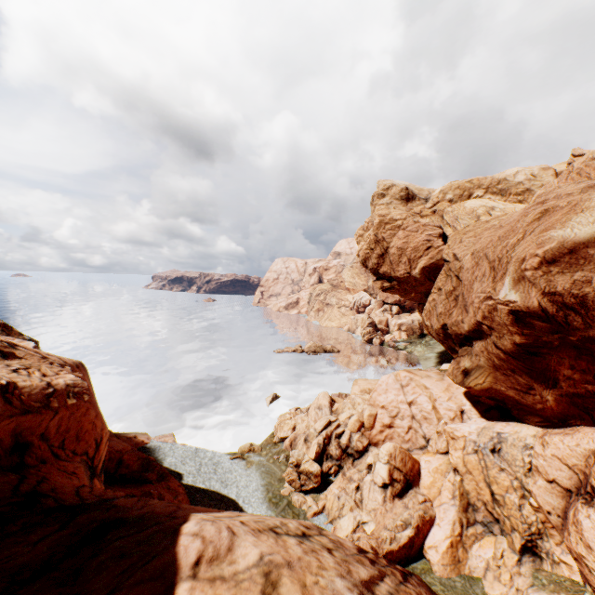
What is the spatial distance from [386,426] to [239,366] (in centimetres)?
3883

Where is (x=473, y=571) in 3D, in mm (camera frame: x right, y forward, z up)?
(11964, 20203, -18593)

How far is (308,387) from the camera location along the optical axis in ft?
177

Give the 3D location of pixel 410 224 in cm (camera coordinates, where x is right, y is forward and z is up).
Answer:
(2103, 5538, 1358)

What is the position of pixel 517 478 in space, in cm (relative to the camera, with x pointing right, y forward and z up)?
(1460, 1975, -1200)

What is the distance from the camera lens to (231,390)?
5059 centimetres

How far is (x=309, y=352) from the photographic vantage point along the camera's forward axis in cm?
7425

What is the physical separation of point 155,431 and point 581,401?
4130 centimetres

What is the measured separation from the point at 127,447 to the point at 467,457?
1085 inches

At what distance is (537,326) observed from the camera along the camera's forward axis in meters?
17.0

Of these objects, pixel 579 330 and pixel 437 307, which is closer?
pixel 579 330

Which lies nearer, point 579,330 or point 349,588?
point 349,588

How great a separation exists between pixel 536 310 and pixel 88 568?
67.9 ft

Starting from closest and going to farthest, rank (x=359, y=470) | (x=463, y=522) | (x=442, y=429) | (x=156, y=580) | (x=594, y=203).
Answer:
(x=156, y=580) → (x=594, y=203) → (x=463, y=522) → (x=442, y=429) → (x=359, y=470)

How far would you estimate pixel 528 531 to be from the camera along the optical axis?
18906mm

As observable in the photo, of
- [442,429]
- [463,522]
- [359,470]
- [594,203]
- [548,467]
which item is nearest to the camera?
[594,203]

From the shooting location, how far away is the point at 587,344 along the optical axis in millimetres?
15602

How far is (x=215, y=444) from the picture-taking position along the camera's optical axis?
115ft

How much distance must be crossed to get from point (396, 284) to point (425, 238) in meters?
10.8

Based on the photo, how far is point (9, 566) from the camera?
546cm

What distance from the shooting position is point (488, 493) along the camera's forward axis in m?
21.2

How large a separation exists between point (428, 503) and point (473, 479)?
13.5ft

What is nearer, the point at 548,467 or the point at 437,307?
the point at 548,467
